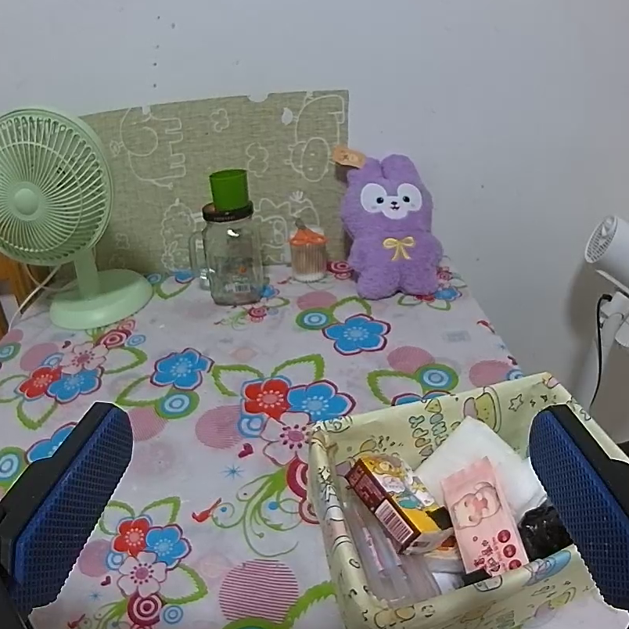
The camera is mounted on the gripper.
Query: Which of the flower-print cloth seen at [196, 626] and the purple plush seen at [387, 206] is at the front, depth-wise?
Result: That's the flower-print cloth.
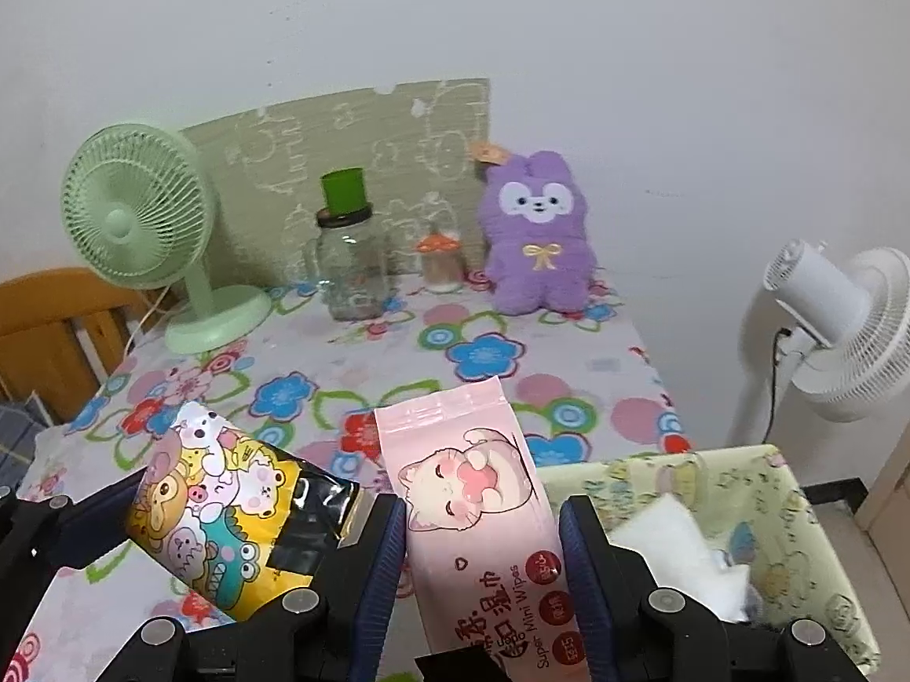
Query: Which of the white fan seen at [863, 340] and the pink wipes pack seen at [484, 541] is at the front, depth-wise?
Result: That's the pink wipes pack.
